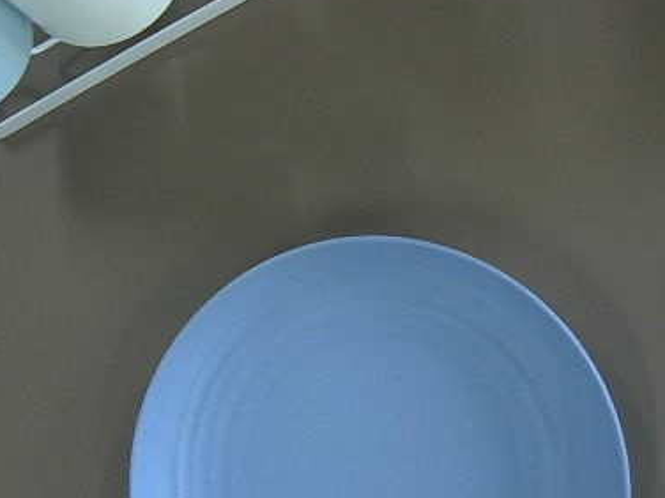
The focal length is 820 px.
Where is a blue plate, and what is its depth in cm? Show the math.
Position in the image: (381, 454)
Endpoints: (135, 437), (621, 437)
Apparent size = 621 - 135 = 486 px
Real size ~ 22.2 cm
Distance from the camera = focal length * real size / apparent size = 820 * 22.2 / 486 = 37.5 cm
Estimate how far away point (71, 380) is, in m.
0.415
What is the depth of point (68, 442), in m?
0.412
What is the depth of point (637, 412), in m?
0.387
